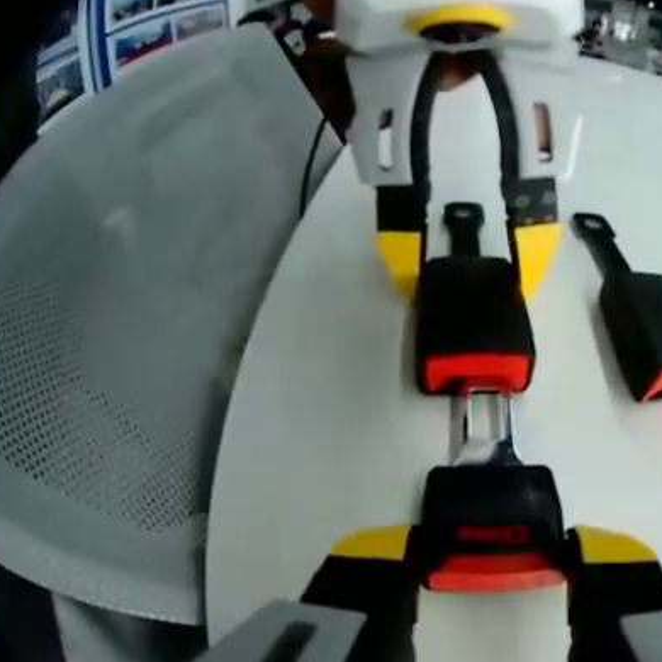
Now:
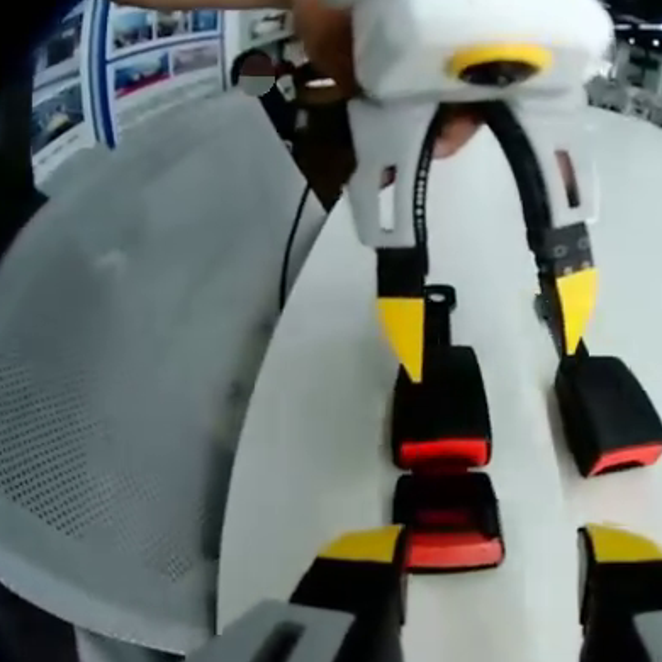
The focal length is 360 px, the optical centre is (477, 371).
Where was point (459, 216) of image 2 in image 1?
[485, 144]
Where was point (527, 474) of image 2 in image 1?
[573, 396]
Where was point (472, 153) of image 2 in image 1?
hidden
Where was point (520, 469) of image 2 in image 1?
[565, 390]
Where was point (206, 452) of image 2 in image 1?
[203, 382]
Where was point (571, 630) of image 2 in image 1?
hidden
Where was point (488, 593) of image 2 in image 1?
hidden
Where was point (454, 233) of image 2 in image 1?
[480, 158]
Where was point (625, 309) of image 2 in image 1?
out of view
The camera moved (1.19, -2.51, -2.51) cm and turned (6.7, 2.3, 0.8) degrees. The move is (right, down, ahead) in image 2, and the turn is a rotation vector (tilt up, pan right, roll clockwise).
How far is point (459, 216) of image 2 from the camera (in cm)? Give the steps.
Same point in image 1: (485, 144)
Lens distortion: too large to triangulate
Depth ~ 36.6 cm
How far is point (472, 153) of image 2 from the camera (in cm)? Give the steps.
Same point in image 1: hidden, so can't triangulate
Depth ~ 53.1 cm
